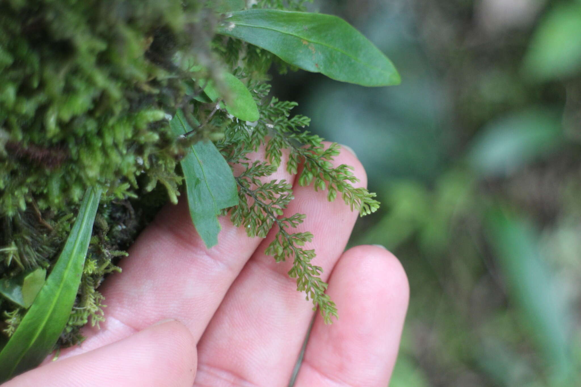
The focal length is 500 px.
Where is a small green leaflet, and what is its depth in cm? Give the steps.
Pixel: (313, 44)
Endpoints: (227, 18), (397, 72)
Apparent span = sqrt((397 - 227)^2 + (72 - 18)^2) = 178 px
Real span: about 3.4 cm
Depth = focal length * real span / apparent span = 500 * 3.4 / 178 = 9.6 cm
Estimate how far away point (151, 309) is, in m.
0.109
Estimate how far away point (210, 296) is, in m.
0.113
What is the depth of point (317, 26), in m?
0.096
